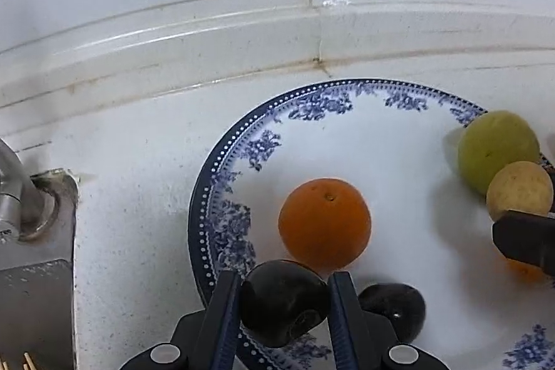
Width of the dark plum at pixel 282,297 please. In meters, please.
0.026 m.
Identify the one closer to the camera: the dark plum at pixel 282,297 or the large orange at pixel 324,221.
The dark plum.
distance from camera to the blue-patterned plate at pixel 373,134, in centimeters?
22.2 cm.
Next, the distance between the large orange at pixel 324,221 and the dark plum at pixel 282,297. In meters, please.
0.052 m.
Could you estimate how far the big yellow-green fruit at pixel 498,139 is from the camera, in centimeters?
17.1 cm.
